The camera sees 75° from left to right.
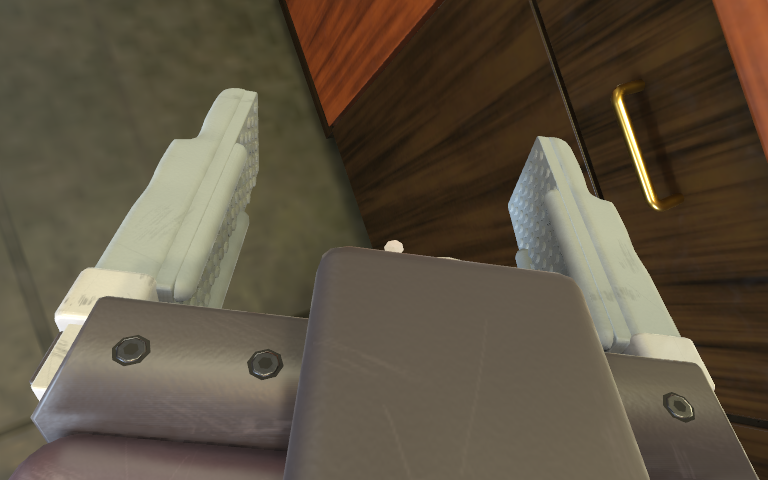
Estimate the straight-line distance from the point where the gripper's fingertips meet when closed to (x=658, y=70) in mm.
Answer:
438

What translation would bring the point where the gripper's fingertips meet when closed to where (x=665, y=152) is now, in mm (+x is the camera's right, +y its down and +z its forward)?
(279, -60, 343)

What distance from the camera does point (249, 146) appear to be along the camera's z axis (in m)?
0.139

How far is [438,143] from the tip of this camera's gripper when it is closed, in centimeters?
70.7

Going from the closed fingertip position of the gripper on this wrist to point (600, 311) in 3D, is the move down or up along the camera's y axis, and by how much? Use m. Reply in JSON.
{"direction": "down", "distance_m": 0.042}

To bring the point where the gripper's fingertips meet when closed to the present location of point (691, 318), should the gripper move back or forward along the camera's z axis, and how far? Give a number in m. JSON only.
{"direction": "forward", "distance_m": 0.373}

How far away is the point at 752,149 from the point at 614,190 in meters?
0.148

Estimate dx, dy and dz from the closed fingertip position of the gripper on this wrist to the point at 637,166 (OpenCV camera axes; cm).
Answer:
(24.2, -4.4, 32.5)

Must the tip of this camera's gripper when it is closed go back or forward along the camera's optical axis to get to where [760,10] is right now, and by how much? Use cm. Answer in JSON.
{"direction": "forward", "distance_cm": 22.2}

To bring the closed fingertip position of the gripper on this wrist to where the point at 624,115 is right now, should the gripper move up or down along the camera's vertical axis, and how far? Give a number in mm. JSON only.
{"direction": "up", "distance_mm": 93}

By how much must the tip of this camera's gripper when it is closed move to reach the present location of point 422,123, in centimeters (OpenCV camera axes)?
(6.4, -17.6, 71.2)

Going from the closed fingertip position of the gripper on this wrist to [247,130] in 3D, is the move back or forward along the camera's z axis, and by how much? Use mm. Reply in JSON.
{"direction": "back", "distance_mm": 21}

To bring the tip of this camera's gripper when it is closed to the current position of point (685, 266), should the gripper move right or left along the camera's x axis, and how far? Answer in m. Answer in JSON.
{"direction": "right", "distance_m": 0.310}

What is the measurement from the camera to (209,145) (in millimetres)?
118

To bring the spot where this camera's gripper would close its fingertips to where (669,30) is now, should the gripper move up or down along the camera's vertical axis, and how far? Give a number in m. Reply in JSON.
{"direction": "up", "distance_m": 0.166}

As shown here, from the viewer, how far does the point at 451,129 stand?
80.0 centimetres

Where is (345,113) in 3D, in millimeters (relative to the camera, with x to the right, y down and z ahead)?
(-91, -298, 1173)

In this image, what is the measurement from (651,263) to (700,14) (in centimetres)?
25.2

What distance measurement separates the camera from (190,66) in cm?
123.0

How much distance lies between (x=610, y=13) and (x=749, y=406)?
0.421m
